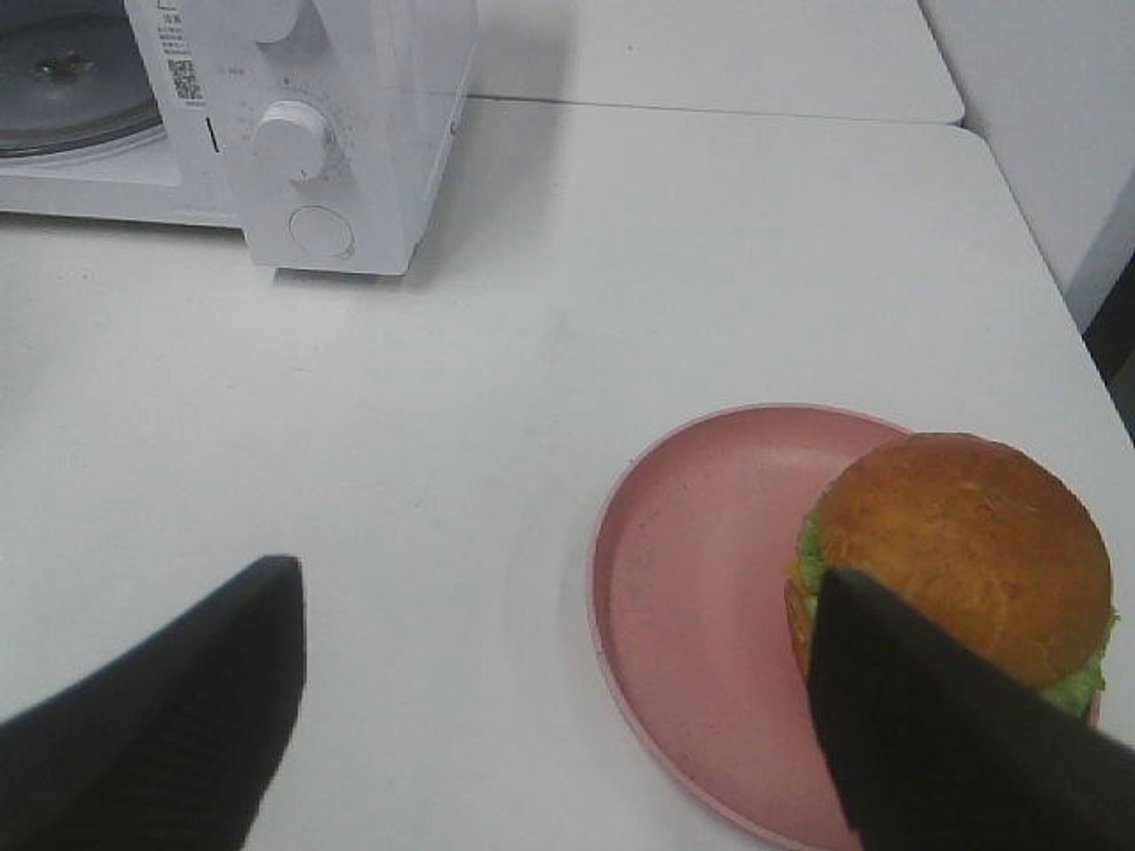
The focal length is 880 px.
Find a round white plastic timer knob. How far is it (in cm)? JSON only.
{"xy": [293, 140], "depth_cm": 43.9}
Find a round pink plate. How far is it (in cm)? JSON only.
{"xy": [699, 523], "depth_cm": 42.2}
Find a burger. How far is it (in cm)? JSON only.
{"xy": [951, 518], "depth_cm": 31.4}
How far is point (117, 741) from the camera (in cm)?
7.1
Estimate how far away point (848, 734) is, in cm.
11.1
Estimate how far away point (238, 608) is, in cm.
9.6
